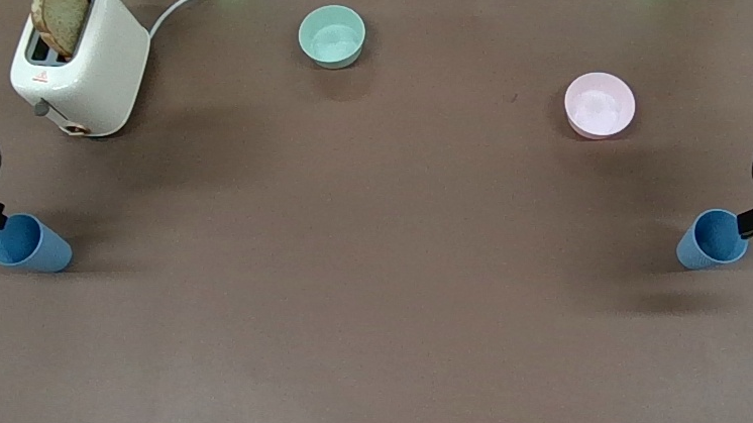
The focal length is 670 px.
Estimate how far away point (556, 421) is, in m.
1.003
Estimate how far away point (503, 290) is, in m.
1.075
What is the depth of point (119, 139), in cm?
119.0
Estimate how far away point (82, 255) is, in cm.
111.7
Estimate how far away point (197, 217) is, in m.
1.137
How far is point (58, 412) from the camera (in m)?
1.027
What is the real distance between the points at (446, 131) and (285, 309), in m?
0.409
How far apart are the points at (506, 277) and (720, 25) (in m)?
0.637
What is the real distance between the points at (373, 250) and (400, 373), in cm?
20.2
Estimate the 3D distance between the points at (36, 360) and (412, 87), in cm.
76.2
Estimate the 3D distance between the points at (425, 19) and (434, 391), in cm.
66.7
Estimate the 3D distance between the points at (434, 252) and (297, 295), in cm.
23.4
